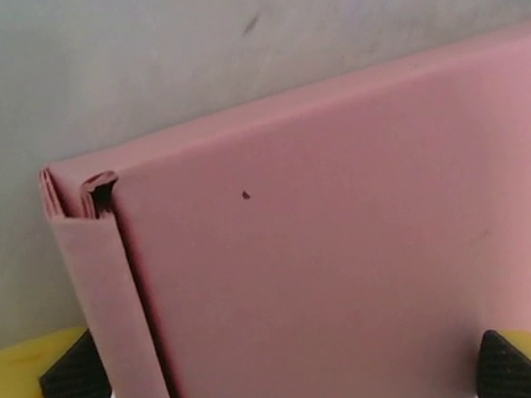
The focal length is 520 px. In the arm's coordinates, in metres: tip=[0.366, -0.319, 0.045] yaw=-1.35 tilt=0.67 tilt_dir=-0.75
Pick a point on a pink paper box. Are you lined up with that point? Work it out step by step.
Pink paper box: pixel (293, 261)
Where the gripper would land if lowered vertically: (294, 356)
Gap right in the picture ≈ -0.007 m
Gap up in the picture ≈ 0.022 m
Picture right, in the arm's axes = (cos(yaw), sin(yaw)) = (cos(-1.35), sin(-1.35)) = (0.219, -0.976)
Picture up, in the arm's axes = (-sin(yaw), cos(yaw)) = (0.976, 0.219)
Move = gap right × picture right + gap up × picture up = -0.007 × (0.219, -0.976) + 0.022 × (0.976, 0.219) = (0.020, 0.012) m
Goal = tip + move = (0.366, -0.319) + (0.020, 0.012) = (0.386, -0.307) m
Distance to move = √(0.020² + 0.012²) = 0.023 m
Lined up (within 0.02 m)? 0.023 ≥ 0.02, so no
